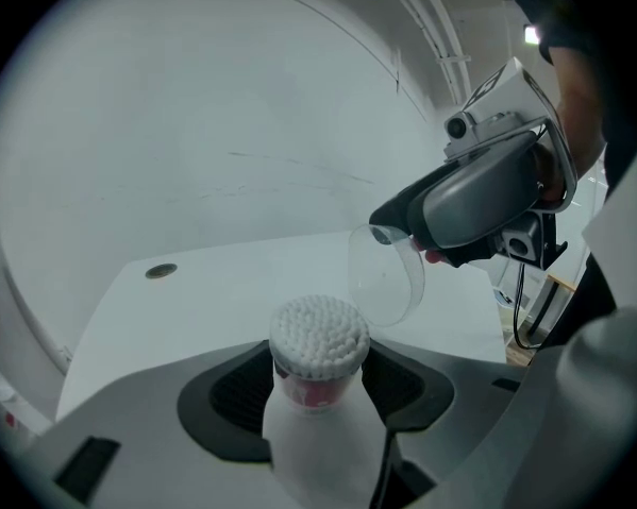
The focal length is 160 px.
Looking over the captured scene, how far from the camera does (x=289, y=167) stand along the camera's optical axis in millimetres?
685

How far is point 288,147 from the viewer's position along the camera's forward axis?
25.53 inches

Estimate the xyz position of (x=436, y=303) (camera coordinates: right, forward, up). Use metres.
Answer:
(0.219, 0.251, -0.089)

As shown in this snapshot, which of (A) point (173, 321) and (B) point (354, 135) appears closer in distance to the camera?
(A) point (173, 321)

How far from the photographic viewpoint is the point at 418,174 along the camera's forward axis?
64.26 inches

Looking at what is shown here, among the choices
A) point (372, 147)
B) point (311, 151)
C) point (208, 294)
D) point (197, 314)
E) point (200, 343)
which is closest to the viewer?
point (200, 343)

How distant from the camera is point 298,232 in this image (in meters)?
0.82

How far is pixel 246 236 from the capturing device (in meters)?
0.65

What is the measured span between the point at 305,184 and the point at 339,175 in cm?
25.0

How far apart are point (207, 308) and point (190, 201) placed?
503mm

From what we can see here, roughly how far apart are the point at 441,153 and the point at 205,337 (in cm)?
297.5

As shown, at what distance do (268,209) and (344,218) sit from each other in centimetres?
50.7

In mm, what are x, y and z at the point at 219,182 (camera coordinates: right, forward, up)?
(-369, 522, 274)

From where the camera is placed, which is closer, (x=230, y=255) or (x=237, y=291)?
(x=237, y=291)

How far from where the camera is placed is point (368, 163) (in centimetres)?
101.5

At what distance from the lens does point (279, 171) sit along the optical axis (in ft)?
2.17

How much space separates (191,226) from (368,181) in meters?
1.08

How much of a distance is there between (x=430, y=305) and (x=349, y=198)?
87.3 centimetres

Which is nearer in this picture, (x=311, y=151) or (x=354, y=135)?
(x=311, y=151)

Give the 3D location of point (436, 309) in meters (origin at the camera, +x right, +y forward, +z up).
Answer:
(0.206, 0.234, -0.095)

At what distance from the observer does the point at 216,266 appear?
300mm

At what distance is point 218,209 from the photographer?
55.0 cm

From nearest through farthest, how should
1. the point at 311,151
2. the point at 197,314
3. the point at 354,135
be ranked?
the point at 197,314 → the point at 311,151 → the point at 354,135
